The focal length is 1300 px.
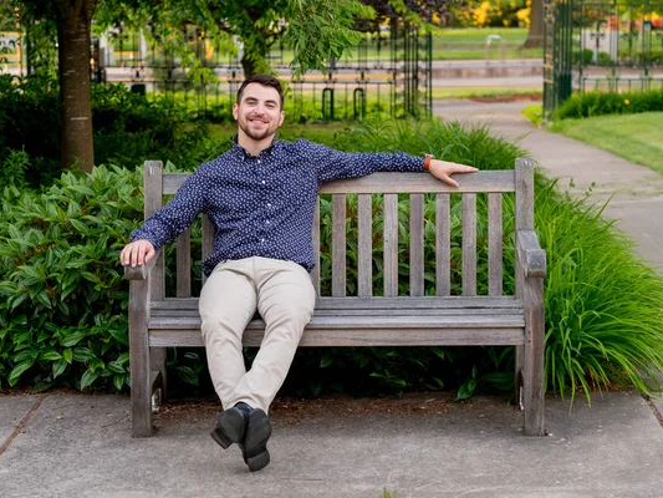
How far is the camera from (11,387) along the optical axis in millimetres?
5487

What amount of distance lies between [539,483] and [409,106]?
12.9 m

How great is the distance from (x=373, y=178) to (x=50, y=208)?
4.71 ft

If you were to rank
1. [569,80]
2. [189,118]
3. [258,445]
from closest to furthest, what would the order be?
[258,445], [189,118], [569,80]

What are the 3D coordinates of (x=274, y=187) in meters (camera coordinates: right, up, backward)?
(-0.22, 0.24, -5.03)

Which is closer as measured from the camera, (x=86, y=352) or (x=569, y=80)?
(x=86, y=352)

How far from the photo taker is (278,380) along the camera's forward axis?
452 centimetres

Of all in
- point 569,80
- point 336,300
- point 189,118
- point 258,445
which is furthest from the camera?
point 569,80

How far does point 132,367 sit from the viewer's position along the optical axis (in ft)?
15.7

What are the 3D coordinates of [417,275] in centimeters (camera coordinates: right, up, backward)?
(35, -11, -527)

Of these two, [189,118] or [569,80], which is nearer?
[189,118]

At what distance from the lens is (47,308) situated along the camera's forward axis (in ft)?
17.6

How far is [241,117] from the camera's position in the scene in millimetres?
5008

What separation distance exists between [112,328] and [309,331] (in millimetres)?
989

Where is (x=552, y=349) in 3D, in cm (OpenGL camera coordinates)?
(89, -40, -524)

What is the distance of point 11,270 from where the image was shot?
215 inches

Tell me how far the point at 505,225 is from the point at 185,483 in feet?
7.44

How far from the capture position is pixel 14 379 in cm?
533

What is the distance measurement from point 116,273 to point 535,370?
177cm

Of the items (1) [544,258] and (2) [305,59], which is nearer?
(1) [544,258]

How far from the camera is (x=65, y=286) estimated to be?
17.3ft

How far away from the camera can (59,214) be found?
5.54 meters

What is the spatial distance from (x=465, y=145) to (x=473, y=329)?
394 centimetres
